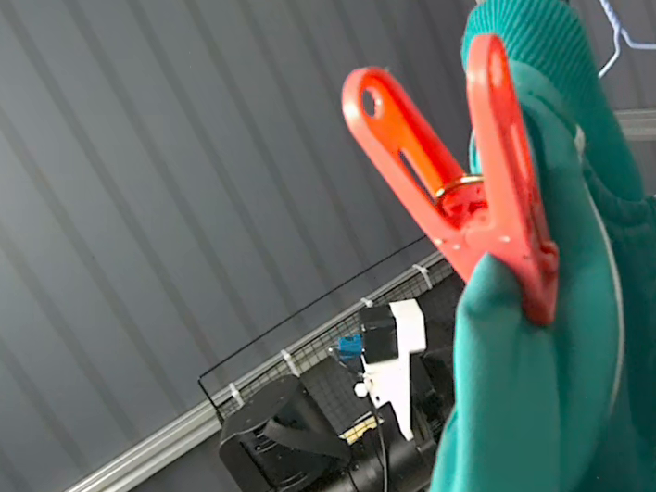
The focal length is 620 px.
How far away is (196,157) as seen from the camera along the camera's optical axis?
81.4 cm

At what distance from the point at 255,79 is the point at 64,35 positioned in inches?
7.78

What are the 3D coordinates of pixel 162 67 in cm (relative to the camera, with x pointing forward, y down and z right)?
(79.0, -19.6, -17.9)

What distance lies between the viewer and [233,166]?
82.5cm

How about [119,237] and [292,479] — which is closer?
[292,479]

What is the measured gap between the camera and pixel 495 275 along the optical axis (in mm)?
92

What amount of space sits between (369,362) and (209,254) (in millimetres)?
418

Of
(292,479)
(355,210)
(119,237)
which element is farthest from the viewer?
(355,210)

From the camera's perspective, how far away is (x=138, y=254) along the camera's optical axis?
2.668 feet

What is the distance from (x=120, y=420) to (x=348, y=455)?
0.431 m

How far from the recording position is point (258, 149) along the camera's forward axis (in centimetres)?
83.1

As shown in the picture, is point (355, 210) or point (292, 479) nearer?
point (292, 479)

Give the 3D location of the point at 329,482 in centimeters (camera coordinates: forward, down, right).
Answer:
(48.7, 16.3, 0.6)

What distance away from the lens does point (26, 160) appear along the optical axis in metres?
0.771

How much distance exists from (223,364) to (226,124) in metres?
0.280

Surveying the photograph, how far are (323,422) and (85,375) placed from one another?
0.426 metres

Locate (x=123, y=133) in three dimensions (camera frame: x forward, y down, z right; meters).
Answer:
(0.790, -0.121, -0.218)

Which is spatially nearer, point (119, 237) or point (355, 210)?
point (119, 237)

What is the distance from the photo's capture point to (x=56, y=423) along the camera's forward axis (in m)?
0.817

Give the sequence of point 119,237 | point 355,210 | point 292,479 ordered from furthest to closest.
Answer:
1. point 355,210
2. point 119,237
3. point 292,479

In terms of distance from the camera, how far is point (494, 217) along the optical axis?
94 millimetres

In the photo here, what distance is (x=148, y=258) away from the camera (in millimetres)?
817

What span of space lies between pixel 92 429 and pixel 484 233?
808mm
